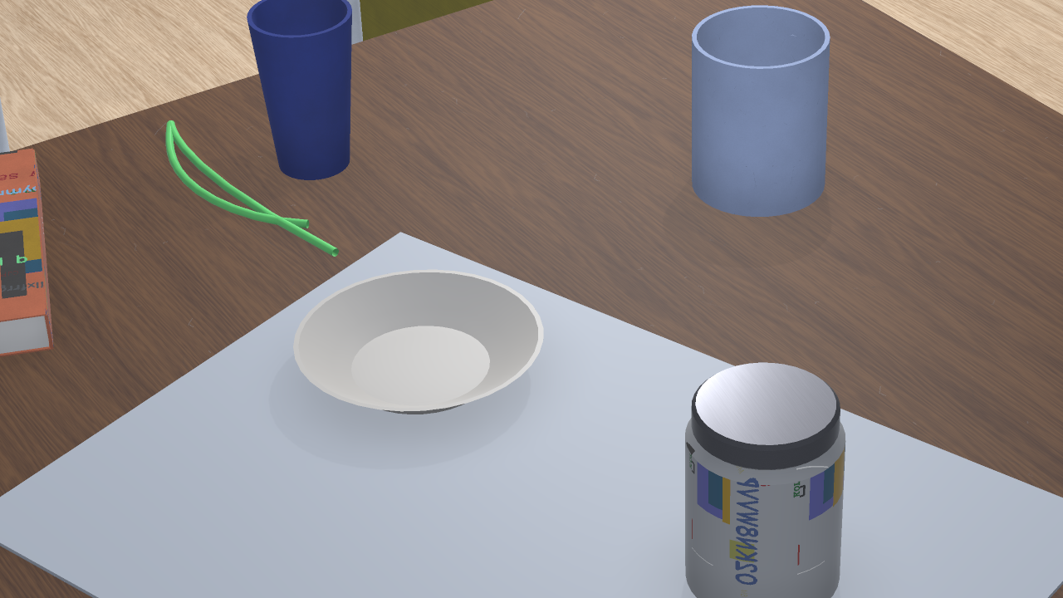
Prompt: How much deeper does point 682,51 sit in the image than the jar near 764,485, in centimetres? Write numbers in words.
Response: fifty-seven centimetres

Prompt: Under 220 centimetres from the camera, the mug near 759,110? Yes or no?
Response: yes

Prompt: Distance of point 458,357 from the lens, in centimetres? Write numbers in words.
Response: one hundred forty centimetres

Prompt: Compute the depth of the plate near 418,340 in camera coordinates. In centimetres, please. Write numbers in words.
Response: one hundred forty-two centimetres

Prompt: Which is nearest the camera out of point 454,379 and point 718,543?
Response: point 718,543

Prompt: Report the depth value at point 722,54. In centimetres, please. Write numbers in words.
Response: one hundred fifty-five centimetres

